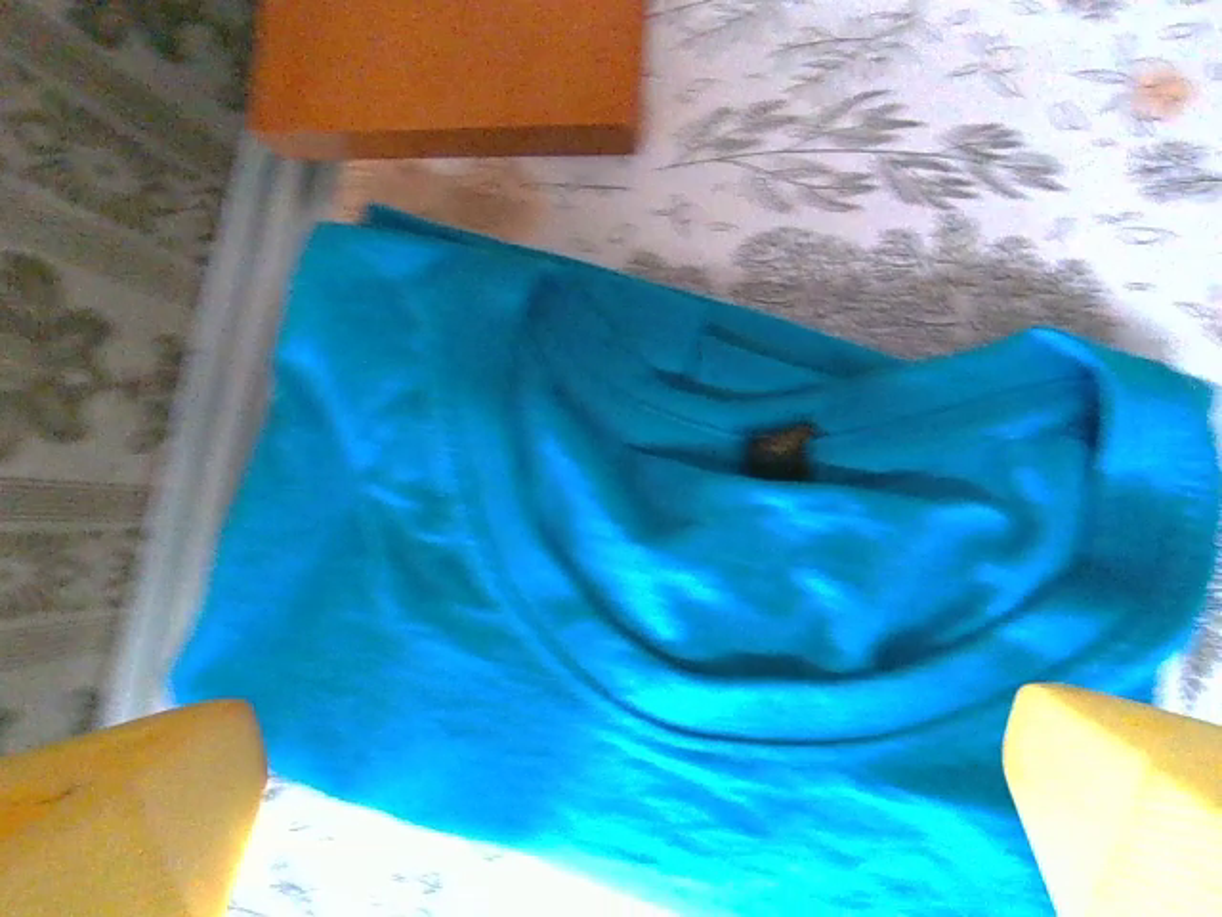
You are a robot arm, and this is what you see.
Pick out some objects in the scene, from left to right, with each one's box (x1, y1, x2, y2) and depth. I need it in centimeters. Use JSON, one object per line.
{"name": "blue t-shirt", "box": [174, 212, 1218, 917], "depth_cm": 16.7}
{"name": "orange box", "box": [248, 0, 643, 159], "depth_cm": 22.4}

